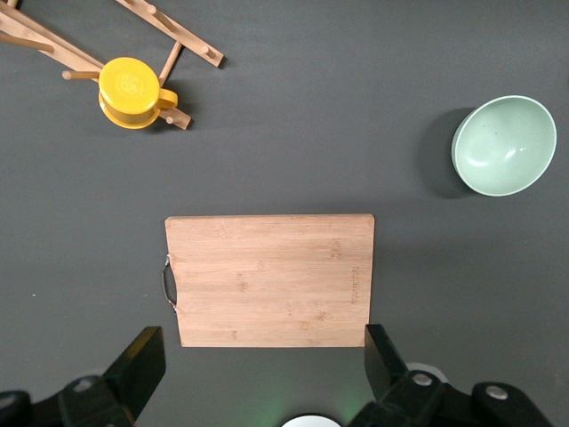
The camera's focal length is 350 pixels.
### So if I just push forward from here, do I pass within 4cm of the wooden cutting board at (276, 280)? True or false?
false

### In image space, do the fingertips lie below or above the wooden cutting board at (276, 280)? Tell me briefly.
The fingertips appear below the wooden cutting board at (276, 280) in the frame.

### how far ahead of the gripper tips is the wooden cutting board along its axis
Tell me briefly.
Approx. 40.4cm.

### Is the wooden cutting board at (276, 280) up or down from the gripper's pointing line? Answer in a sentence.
Go down.

